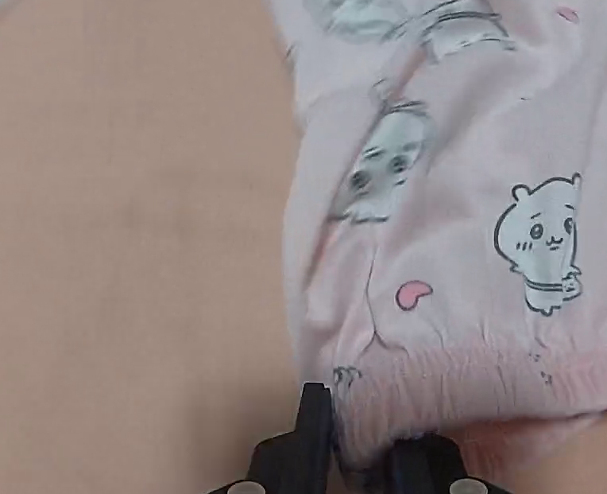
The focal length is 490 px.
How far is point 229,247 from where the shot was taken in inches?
5.57

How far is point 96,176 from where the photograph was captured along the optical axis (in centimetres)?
14.7

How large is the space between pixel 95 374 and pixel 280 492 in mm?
73

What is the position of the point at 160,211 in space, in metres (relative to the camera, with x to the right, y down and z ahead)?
(-0.043, -0.011, 0.144)

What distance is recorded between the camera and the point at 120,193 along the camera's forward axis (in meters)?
0.146

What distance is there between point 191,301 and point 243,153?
4.9cm

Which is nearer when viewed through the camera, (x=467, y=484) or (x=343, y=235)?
(x=467, y=484)

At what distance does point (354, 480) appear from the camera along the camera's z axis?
0.111 meters

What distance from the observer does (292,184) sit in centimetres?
14.5

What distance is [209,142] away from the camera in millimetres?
152

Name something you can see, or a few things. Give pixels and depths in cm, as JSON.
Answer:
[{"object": "peach bed", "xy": [45, 262], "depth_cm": 13.8}]

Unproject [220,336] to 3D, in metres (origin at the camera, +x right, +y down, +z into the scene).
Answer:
(-0.023, 0.025, 0.133)

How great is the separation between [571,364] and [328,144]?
9.6 cm

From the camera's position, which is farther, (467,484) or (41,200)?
(41,200)

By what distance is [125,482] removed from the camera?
0.120 m

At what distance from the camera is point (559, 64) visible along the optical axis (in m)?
0.147

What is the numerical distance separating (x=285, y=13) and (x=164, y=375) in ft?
0.429
